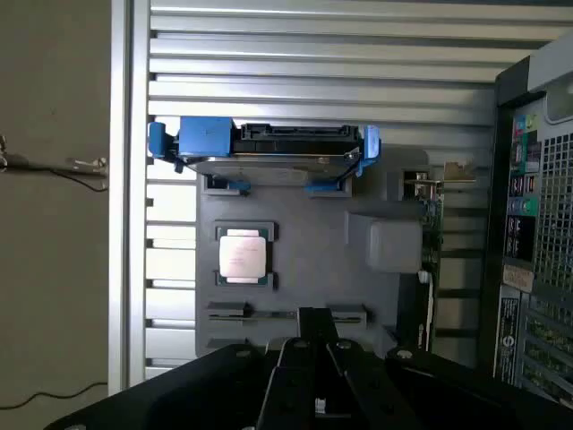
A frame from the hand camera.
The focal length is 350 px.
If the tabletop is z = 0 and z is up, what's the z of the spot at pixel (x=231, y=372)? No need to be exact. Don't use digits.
two hundred forty-eight millimetres
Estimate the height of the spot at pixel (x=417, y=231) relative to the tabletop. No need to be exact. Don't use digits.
one hundred forty-six millimetres
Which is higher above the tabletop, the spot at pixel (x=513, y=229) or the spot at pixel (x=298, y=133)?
the spot at pixel (x=298, y=133)
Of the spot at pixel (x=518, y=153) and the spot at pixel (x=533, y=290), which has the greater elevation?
the spot at pixel (x=533, y=290)
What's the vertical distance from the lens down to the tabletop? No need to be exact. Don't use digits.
three hundred thirty-eight millimetres
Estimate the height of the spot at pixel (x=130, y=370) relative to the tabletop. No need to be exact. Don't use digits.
zero millimetres
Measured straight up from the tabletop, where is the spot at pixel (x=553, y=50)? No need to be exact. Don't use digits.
eighty millimetres
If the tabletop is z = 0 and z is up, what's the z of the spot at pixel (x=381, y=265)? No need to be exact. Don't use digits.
one hundred forty-five millimetres
